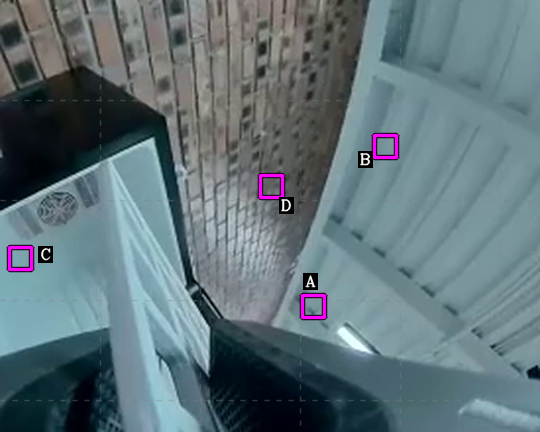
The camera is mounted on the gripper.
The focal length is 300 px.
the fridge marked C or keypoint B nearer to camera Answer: The fridge marked C.
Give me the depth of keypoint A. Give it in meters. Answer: 4.01 metres.
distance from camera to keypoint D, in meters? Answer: 1.44 metres.
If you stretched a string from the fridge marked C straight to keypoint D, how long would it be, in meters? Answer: 1.12 metres.
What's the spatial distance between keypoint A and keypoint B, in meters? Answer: 2.57 metres.
